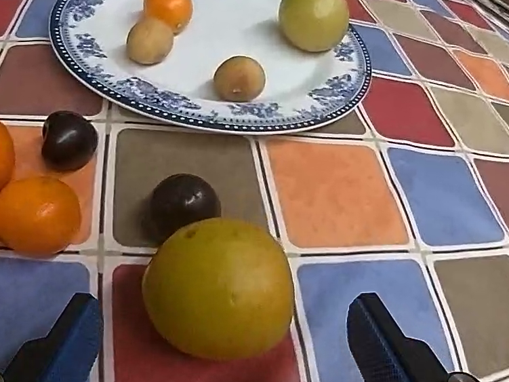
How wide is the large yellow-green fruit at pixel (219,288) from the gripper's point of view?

~47mm

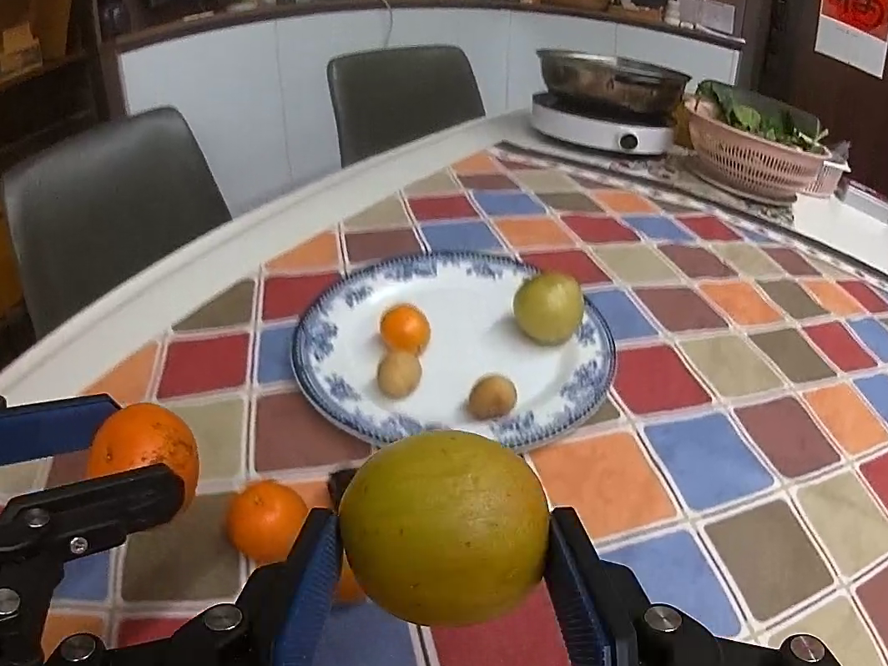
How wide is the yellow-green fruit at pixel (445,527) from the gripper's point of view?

~45mm

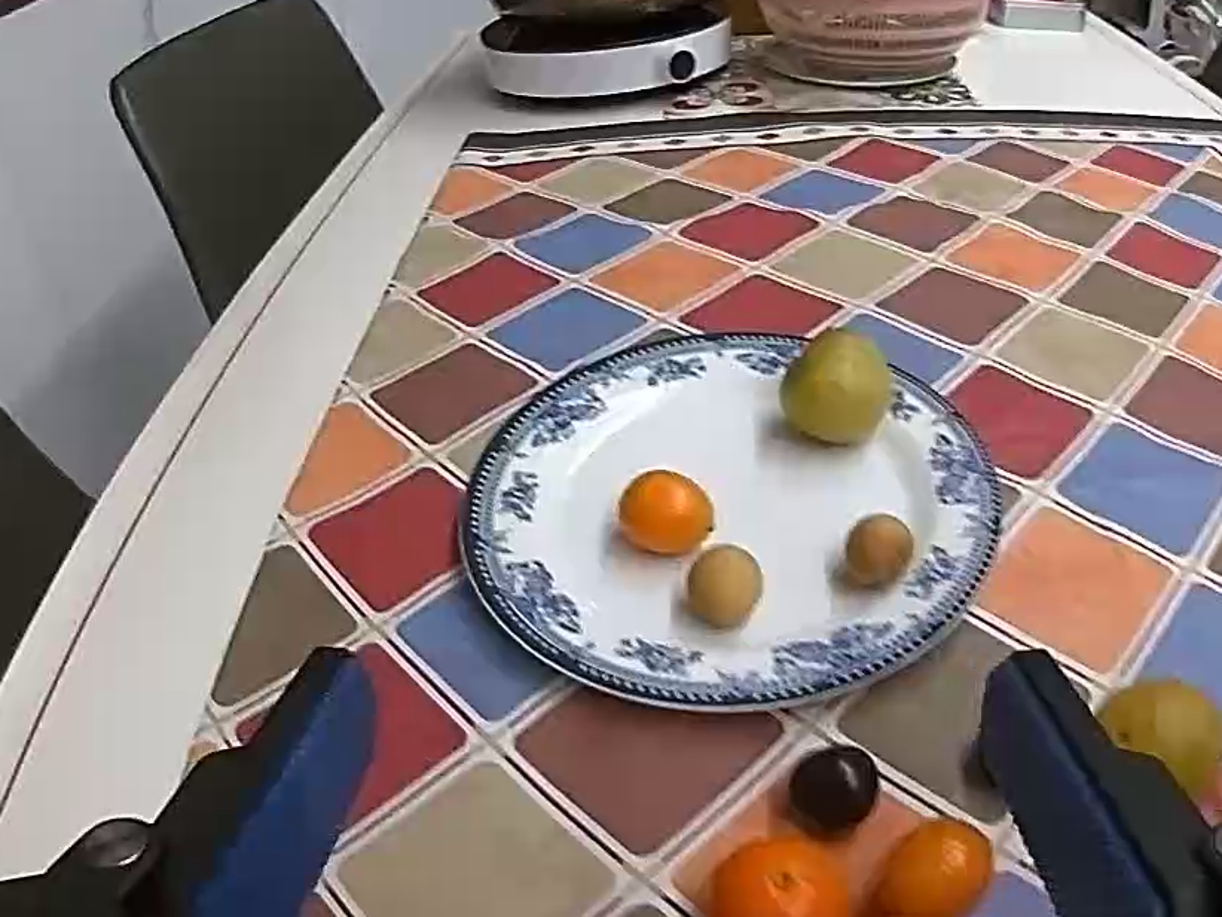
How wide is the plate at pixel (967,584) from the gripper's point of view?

~213mm

